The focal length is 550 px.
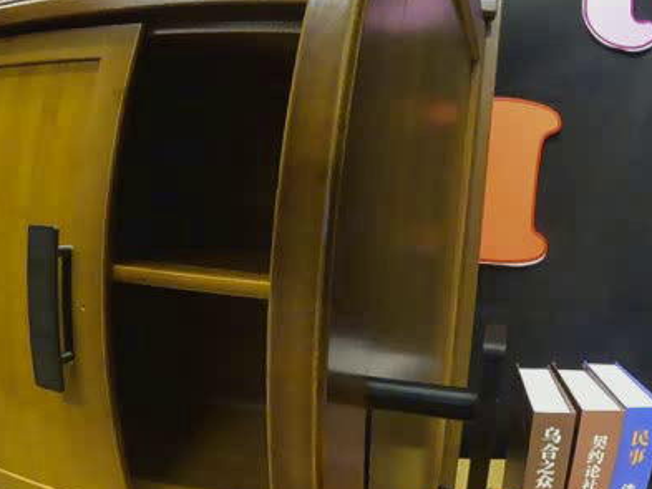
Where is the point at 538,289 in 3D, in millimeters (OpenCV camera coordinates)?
(379, 93, 897)

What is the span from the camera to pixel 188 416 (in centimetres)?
83.2

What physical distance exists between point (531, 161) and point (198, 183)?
0.57 meters

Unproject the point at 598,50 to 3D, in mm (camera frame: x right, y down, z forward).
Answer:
(500, -430, 855)

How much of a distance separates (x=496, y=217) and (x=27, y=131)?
755 millimetres

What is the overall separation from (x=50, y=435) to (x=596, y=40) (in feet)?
3.63

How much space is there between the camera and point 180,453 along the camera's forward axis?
2.285 ft

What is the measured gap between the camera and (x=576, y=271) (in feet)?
2.88

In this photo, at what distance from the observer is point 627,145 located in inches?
33.46

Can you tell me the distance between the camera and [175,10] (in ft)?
1.34

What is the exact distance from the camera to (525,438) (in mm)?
461

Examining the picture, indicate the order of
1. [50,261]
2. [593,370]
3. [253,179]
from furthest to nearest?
[253,179], [593,370], [50,261]

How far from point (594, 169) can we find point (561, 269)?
21.9 centimetres

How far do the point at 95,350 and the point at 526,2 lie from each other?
96.5cm

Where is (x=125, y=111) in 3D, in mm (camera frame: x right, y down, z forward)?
(-180, -127, 429)

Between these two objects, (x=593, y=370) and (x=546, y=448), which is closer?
(x=546, y=448)

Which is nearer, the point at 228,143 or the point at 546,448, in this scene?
the point at 546,448

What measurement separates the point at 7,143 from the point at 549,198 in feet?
2.76

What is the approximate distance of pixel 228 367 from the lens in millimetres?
864

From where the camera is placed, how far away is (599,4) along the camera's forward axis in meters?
0.85

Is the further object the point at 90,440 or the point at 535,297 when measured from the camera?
the point at 535,297

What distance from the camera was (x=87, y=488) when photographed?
1.505 feet

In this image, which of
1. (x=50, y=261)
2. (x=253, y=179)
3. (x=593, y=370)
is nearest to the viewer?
(x=50, y=261)
